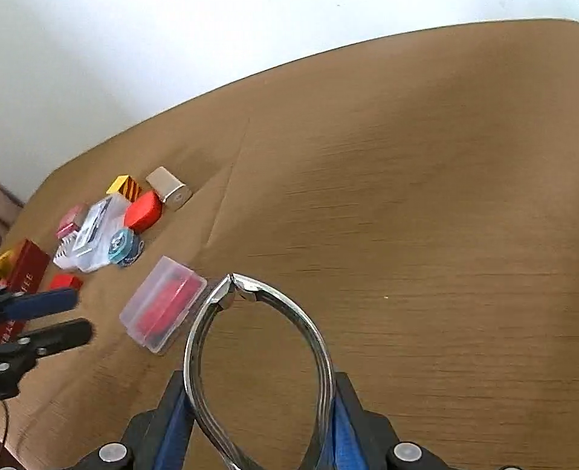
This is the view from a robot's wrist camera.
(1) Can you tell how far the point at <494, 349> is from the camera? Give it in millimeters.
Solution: Around 176mm.
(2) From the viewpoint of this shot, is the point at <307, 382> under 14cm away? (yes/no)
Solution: No.
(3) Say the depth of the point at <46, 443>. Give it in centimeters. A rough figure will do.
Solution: Around 29cm.
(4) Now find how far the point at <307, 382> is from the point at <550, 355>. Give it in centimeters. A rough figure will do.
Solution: Around 14cm.
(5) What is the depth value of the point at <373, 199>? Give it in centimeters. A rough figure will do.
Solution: Around 28cm.
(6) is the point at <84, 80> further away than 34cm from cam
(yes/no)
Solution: Yes.
